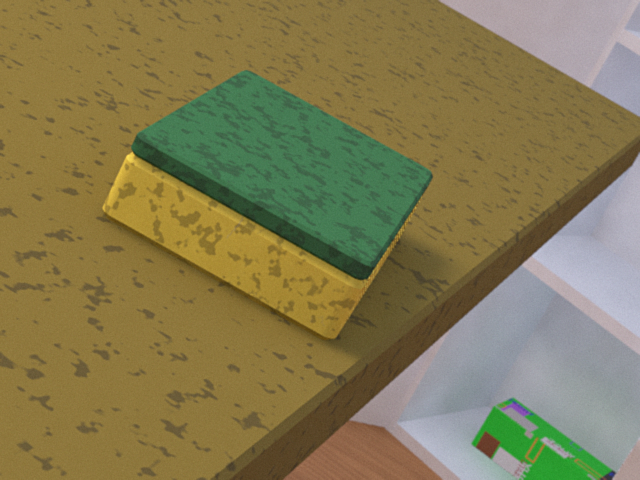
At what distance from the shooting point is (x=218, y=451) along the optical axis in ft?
1.067

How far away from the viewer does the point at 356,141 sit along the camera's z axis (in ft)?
1.584

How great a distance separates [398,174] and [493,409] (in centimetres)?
165.1

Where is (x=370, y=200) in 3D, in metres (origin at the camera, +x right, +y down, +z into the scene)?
(0.014, -0.011, 0.437)

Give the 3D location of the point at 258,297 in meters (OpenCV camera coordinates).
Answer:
(-0.016, 0.015, 0.400)

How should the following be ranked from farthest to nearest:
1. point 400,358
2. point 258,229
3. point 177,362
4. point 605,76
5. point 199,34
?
point 605,76 → point 199,34 → point 400,358 → point 258,229 → point 177,362

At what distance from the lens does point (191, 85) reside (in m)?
0.545

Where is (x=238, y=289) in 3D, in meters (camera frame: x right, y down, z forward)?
(-0.021, 0.013, 0.401)

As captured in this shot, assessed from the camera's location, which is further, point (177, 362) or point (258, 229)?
point (258, 229)

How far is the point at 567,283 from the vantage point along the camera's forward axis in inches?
75.10

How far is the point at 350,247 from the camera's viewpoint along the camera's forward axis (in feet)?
1.296

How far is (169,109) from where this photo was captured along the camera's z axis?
51.0cm

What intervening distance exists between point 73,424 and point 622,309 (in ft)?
5.474

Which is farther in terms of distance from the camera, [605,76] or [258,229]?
[605,76]

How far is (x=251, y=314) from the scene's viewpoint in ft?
1.296

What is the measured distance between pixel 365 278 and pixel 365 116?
0.231 metres

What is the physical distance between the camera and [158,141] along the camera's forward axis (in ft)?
1.305

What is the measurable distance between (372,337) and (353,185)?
4.9 centimetres

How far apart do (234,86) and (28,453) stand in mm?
205

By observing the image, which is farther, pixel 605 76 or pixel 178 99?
pixel 605 76

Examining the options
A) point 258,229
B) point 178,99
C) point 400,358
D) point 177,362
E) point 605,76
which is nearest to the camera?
point 177,362

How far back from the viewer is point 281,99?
48.5cm

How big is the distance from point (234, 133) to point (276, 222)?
0.049 meters
